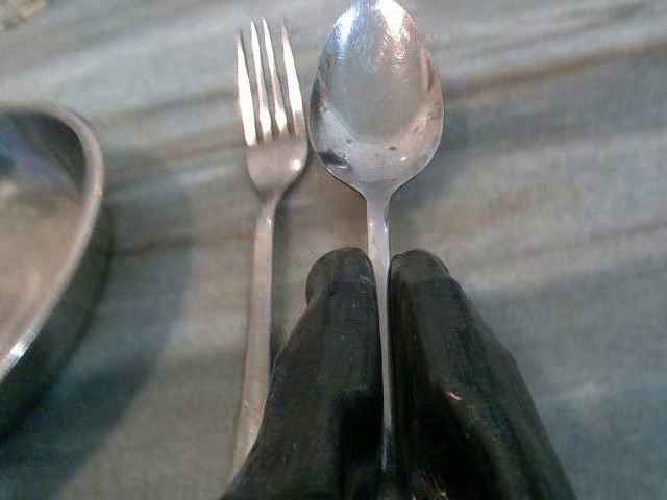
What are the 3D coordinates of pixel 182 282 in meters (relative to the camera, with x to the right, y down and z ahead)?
(-0.040, 0.010, 0.115)

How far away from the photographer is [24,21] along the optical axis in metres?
0.269

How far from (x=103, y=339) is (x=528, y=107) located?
0.137 meters

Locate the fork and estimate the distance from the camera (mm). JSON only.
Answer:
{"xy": [263, 198], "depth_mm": 127}

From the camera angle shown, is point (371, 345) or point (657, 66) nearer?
point (371, 345)

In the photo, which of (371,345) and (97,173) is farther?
(97,173)

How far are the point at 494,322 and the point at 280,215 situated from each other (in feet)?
0.209

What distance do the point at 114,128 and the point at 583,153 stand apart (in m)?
0.166

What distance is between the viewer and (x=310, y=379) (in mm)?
60

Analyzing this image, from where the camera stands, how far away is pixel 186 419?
93mm

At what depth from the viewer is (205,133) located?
152mm

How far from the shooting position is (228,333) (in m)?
0.102

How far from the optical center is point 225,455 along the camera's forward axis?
0.086 metres

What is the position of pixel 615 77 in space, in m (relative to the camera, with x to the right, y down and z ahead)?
(0.086, -0.050, 0.127)

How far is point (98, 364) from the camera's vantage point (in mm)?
106

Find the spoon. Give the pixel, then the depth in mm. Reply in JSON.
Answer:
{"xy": [377, 94], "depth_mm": 118}

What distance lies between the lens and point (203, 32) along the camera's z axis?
20.3cm

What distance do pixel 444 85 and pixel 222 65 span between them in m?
0.095

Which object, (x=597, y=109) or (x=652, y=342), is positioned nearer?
(x=652, y=342)
